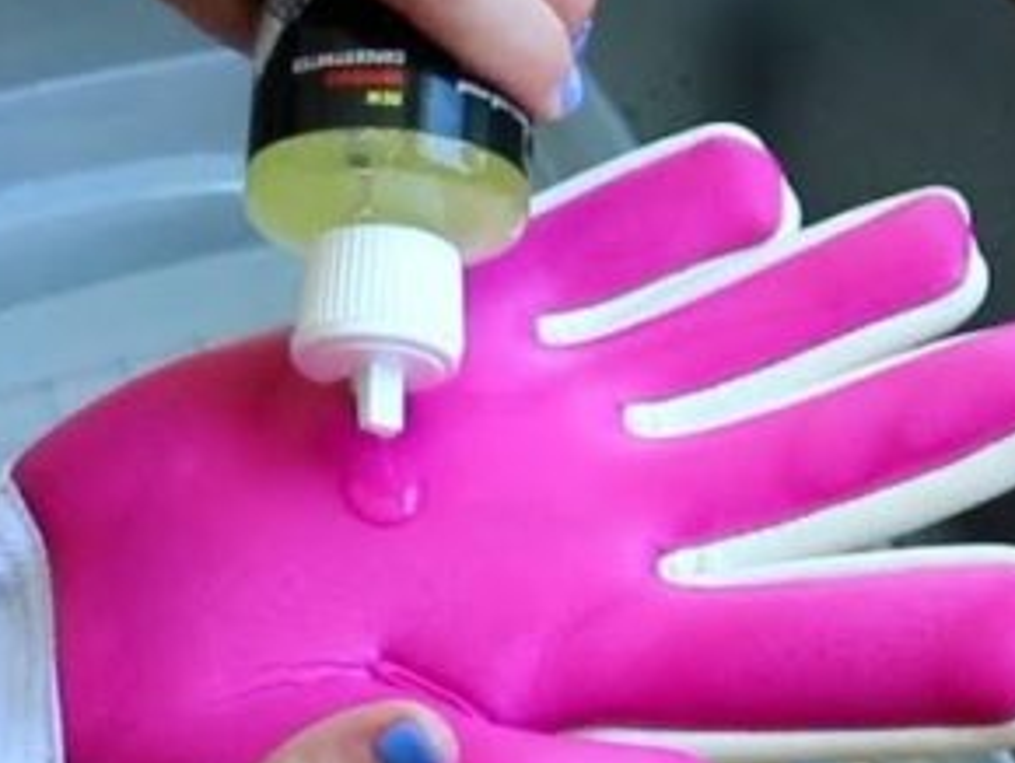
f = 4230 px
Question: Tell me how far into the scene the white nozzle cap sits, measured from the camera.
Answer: 69.5cm

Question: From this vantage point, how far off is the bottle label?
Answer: 70.4cm

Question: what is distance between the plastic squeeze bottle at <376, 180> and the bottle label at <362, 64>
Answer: 2.1cm

